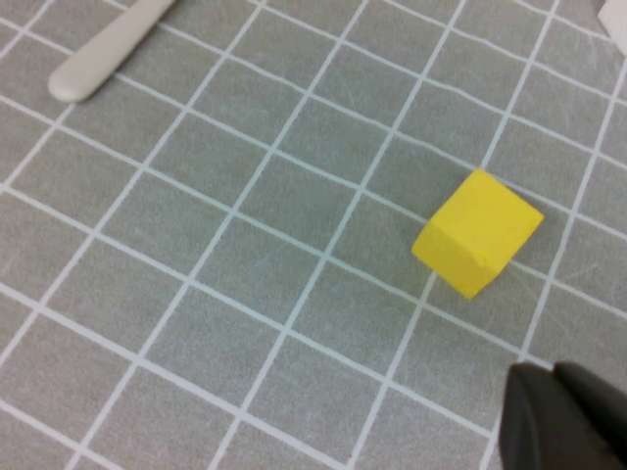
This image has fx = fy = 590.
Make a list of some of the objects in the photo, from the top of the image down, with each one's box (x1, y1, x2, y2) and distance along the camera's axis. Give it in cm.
1. white object: [48, 0, 175, 103], 29.2 cm
2. yellow cube: [411, 169, 544, 299], 24.1 cm

